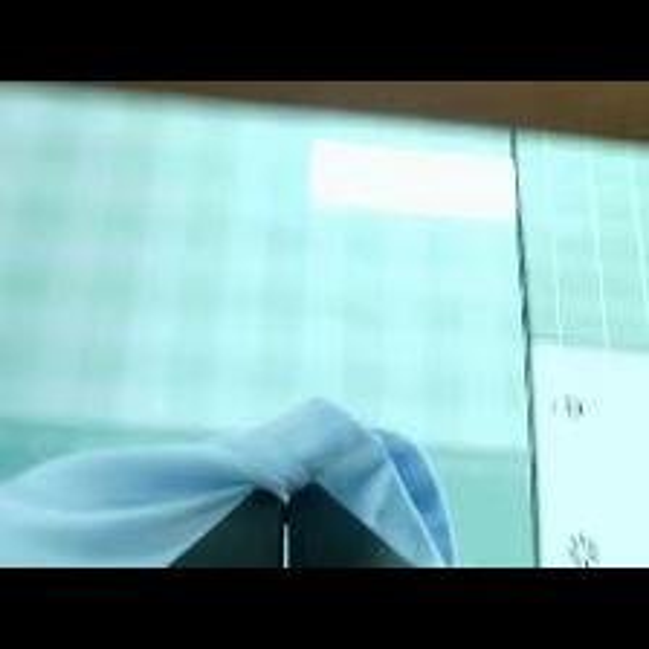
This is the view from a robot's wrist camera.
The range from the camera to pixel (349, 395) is 606 mm.
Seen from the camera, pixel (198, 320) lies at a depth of 615 mm.
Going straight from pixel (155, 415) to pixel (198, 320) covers 98 mm.
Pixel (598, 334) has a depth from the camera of 654 mm.
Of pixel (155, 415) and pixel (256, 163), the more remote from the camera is pixel (256, 163).
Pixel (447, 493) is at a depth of 588 mm.
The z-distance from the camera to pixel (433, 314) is 642 mm.
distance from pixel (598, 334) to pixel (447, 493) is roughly 228 mm
